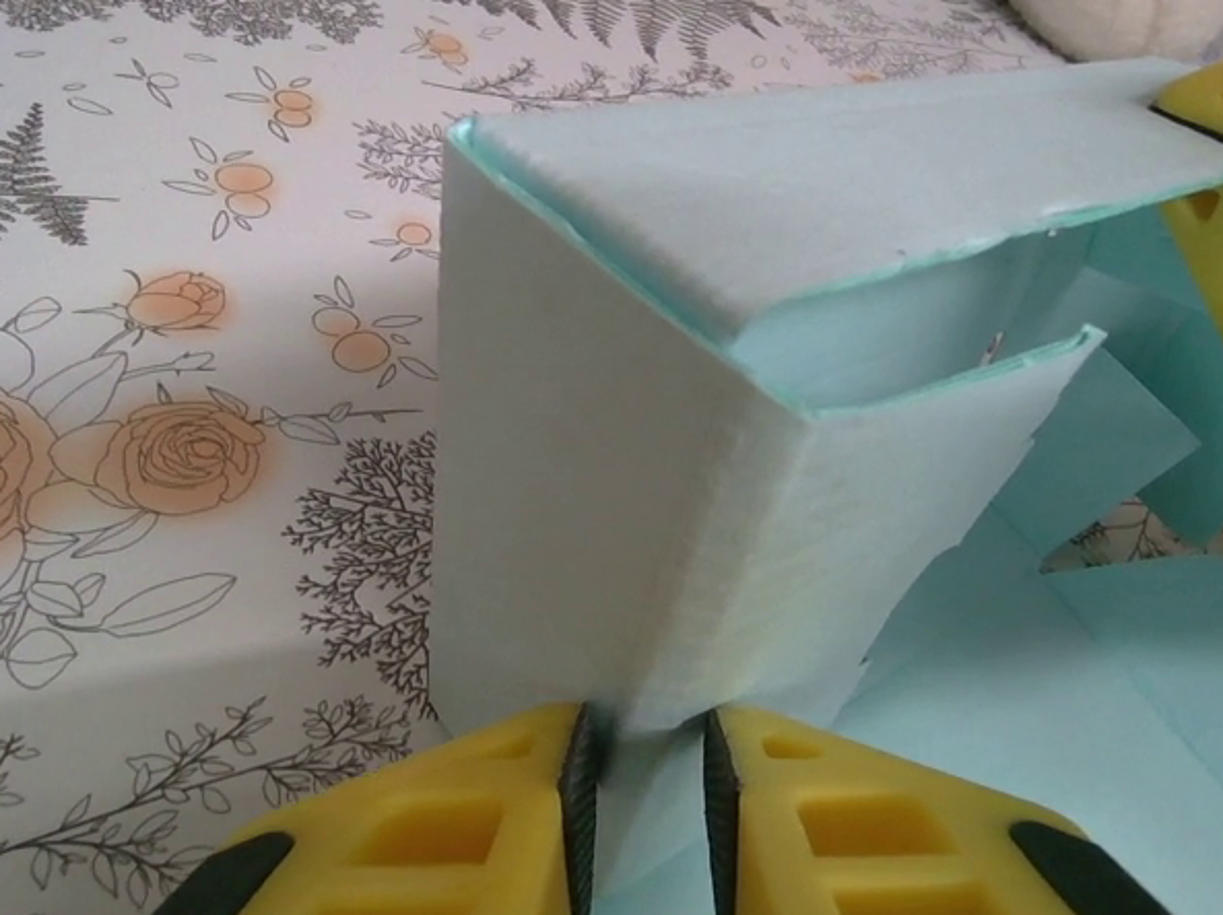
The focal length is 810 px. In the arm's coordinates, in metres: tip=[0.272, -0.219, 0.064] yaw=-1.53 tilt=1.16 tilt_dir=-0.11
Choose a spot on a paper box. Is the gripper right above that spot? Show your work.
Paper box: pixel (731, 407)
Going straight down, the gripper lands at: (649, 742)
Offset right in the picture: about -0.010 m (measured parallel to the ground, though from here the point appears right of the landing spot)
Offset up in the picture: about 0.008 m
Picture right, in the arm's axes = (cos(yaw), sin(yaw)) = (cos(-1.53), sin(-1.53)) = (0.041, -0.999)
Picture up, in the arm's axes = (-sin(yaw), cos(yaw)) = (0.999, 0.041)
Move = offset right * picture right + offset up * picture up = -0.010 * (0.041, -0.999) + 0.008 * (0.999, 0.041) = (0.008, 0.010) m
New position = tip + move = (0.272, -0.219) + (0.008, 0.010) = (0.280, -0.209) m
Distance to move = sqrt(0.008^2 + 0.010^2) = 0.013 m
Lined up (within 0.02 m)? 0.013 < 0.02, so yes
